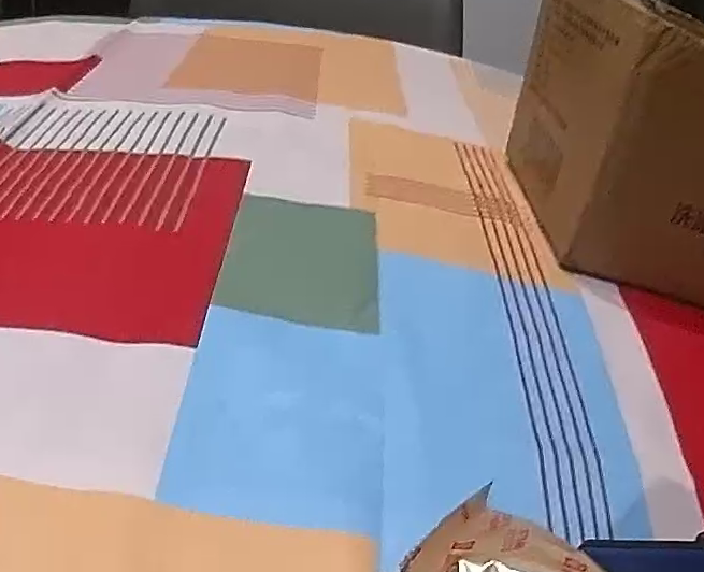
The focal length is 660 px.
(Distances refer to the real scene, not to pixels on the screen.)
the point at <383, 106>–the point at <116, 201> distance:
10.1 in.
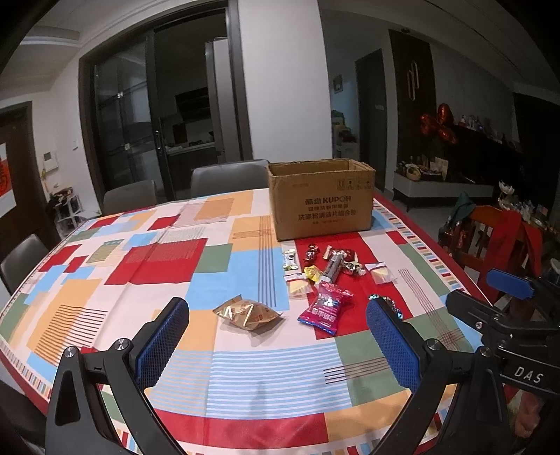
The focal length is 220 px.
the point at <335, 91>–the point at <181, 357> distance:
195.3 in.
